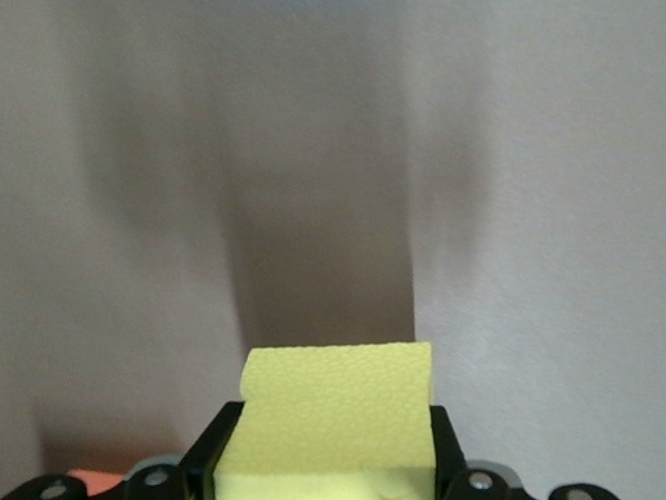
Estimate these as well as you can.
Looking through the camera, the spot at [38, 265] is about 21.6 centimeters away.
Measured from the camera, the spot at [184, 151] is 19.6 centimeters away.
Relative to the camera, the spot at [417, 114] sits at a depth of 18.3 centimeters.
